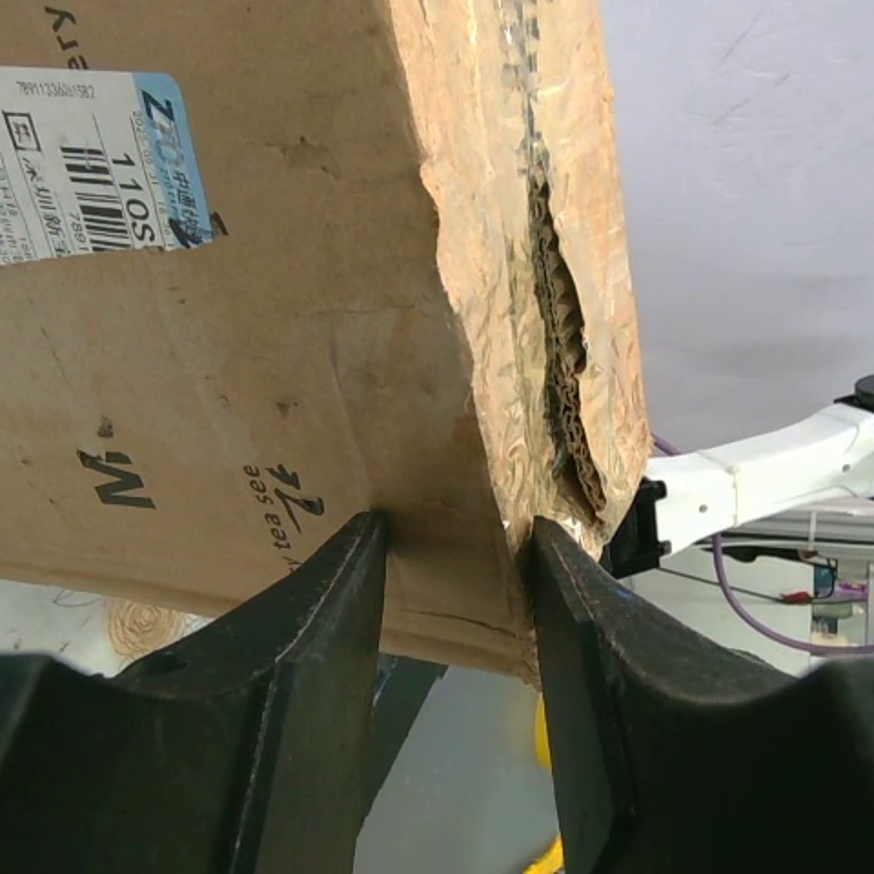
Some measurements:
(1) Seen from the wrist camera, is moving the box at pixel (399, 328) toward the smooth paper label a move to the right or to the left?
Solution: left
(2) Image-space vertical direction of the box at pixel (399, 328) relative to the smooth paper label: up or down?
Solution: down
(3) Looking at this image, if the gripper moves 0.057 m forward, will the fingertips travel beyond the smooth paper label? Answer yes or no.
Solution: yes
